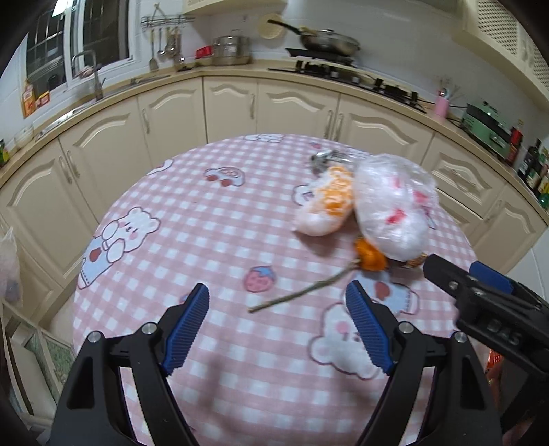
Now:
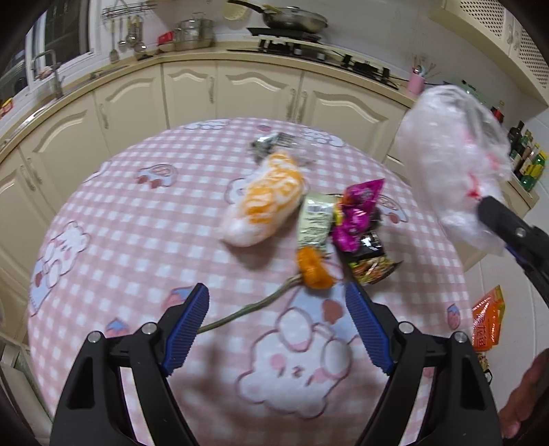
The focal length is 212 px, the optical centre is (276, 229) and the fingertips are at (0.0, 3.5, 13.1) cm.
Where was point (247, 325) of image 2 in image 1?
[318, 297]
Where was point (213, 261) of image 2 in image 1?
[288, 247]
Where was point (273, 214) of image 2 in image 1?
[345, 210]
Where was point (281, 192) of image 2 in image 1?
[347, 195]
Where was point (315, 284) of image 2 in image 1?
[371, 266]
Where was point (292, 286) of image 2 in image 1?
[351, 269]
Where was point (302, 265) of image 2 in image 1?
[361, 251]
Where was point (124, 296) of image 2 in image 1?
[203, 272]
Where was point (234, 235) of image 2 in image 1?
[313, 224]
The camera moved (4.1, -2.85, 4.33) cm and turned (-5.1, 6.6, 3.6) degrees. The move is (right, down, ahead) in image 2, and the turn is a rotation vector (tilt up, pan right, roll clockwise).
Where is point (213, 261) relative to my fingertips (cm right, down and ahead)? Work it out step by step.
In image 1: (288, 247)
Lens distortion: small
Without the rotation = (288, 247) rotated by (5.1, -6.6, -3.6) degrees = (264, 228)
Shift in x = 264 - 213 = 51 px
Pixels from centre = 264 - 276 = -12 px
Depth = (focal length * move right - pixels from centre * move ahead) / shift = (212 * 4.1 - (-12) * 4.33) / 51 = (869.2 - (-51.96)) / 51 = 921.16 / 51 = 18.1 cm
Right of the camera = (x - centre x) * depth / focal length = (213 - 276) * 18.1 / 212 = -5.4 cm
Down from the camera = (y - centre y) * depth / focal length = (261 - 229) * 18.1 / 212 = 2.7 cm
From the fingertips = (right, down, depth) - fingertips = (-5.4, 2.7, 18.1) - (0.0, 3.5, 13.1) = (-5.4, -0.8, 5.0) cm
Between the fingers? no
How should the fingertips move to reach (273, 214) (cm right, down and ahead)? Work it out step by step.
In image 1: (345, 210)
Lens distortion: small
Without the rotation = (345, 210) rotated by (5.1, -6.6, -3.6) degrees = (318, 188)
Shift in x = 318 - 273 = 45 px
Pixels from centre = 318 - 276 = 42 px
Depth = (focal length * move right - pixels from centre * move ahead) / shift = (212 * 4.1 - 42 * 4.33) / 45 = (869.2 - 181.86) / 45 = 687.34 / 45 = 15.3 cm
Right of the camera = (x - centre x) * depth / focal length = (273 - 276) * 15.3 / 212 = -0.2 cm
Down from the camera = (y - centre y) * depth / focal length = (214 - 229) * 15.3 / 212 = -1.1 cm
From the fingertips = (right, down, depth) - fingertips = (-0.2, -1.1, 15.3) - (0.0, 3.5, 13.1) = (-0.2, -4.6, 2.2) cm
Between the fingers? no
